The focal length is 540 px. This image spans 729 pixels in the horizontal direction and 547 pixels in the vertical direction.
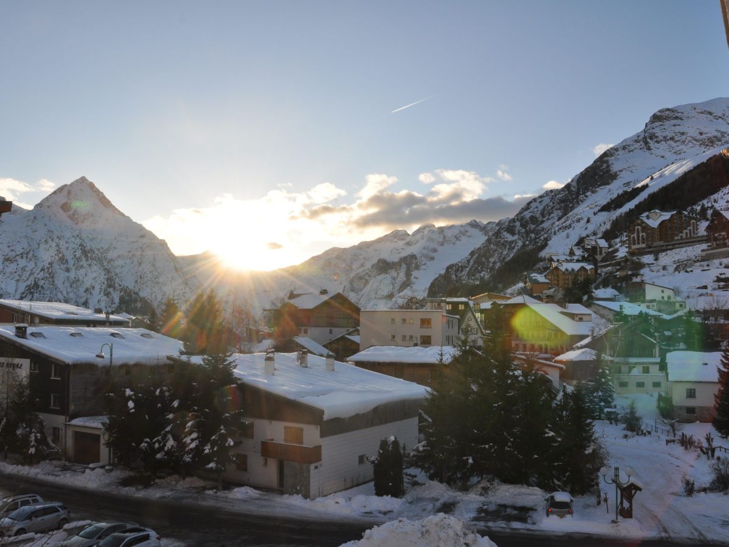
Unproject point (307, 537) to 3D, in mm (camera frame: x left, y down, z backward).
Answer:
(2230, 10239, -20952)

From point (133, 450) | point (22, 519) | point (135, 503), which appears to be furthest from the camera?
point (133, 450)

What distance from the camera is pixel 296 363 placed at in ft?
128

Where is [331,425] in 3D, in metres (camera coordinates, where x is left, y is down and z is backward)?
(1.67, 7.61, -27.13)

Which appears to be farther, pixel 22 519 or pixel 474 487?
pixel 474 487

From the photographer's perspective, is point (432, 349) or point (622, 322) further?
point (622, 322)

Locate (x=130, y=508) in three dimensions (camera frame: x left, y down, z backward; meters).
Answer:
(10.64, 10.67, -24.42)

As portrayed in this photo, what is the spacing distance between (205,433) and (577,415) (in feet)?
63.2

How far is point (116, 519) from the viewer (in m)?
22.5

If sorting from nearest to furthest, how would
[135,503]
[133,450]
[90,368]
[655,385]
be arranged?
[135,503], [133,450], [90,368], [655,385]

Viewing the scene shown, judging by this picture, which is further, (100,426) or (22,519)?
(100,426)

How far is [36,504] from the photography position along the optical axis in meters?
22.4

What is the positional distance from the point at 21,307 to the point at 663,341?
248 feet

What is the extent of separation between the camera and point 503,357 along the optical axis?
1142 inches

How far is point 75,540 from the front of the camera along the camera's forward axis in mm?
18602

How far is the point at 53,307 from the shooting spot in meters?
66.5

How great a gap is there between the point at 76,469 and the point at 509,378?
83.1 ft

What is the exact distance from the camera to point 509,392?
28.9 m

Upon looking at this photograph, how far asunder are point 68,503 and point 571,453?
2424cm

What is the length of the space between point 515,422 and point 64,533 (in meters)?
20.8

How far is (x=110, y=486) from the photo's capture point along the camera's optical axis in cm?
2821

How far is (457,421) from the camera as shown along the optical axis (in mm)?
28762

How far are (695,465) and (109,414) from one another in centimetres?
3368
